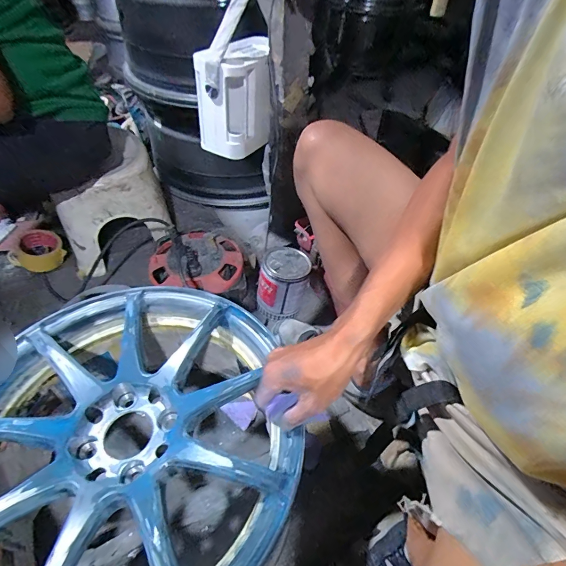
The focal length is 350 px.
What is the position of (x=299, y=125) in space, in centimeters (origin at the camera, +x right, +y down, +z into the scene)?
(3.1, -29.2, 65.7)

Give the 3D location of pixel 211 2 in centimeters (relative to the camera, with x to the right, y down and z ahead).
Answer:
(-14.4, -56.5, 71.0)

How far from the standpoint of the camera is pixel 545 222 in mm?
188

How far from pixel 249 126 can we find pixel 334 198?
0.845 ft

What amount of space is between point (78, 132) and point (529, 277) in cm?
69.7

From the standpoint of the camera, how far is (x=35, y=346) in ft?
1.620

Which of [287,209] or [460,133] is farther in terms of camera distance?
[287,209]

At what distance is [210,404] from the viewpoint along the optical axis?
448 mm

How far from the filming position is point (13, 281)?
79.5 cm

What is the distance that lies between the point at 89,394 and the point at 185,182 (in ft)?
2.354

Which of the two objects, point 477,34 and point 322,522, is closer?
point 477,34

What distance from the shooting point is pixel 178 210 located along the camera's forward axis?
1001 mm

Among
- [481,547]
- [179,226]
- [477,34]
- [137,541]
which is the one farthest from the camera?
[179,226]

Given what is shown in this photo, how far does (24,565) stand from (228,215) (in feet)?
2.682

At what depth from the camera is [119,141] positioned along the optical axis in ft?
2.615

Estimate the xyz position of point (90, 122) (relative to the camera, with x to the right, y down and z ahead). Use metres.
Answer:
(-0.339, -0.283, 0.623)

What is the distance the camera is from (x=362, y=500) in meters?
0.551

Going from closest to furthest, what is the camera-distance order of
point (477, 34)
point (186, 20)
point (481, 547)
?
point (477, 34) < point (481, 547) < point (186, 20)

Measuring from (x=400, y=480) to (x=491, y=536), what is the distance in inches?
12.99

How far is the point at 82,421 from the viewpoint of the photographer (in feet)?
1.455

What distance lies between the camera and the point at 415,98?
1.464 m

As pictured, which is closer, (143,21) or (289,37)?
(289,37)

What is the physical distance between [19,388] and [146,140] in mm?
802
